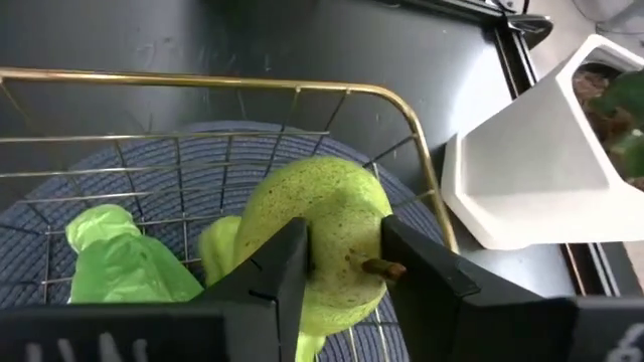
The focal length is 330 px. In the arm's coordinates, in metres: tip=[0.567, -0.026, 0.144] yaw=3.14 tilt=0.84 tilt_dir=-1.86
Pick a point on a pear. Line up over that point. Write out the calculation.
Pear: at (317, 236)
Going straight down, the gripper lands at: (350, 234)
Gap right in the image ≈ -0.014 m
Gap up in the image ≈ -0.003 m
Image right, in the arm's axes = (cos(yaw), sin(yaw)) = (cos(3.14), sin(3.14)) = (-1.000, 0.002)
Image up, in the arm's axes = (-sin(yaw), cos(yaw)) = (-0.002, -1.000)
Move = gap right × image right + gap up × image up = -0.014 × (-1.000, 0.002) + (-0.003) × (-0.002, -1.000) = (0.014, 0.003) m
Goal = tip + move = (0.567, -0.026) + (0.014, 0.003) = (0.581, -0.023) m
Distance to move = √(0.014² + 0.003²) = 0.014 m
Lined up before the move (within 0.02 m)? 0.014 < 0.02, so yes
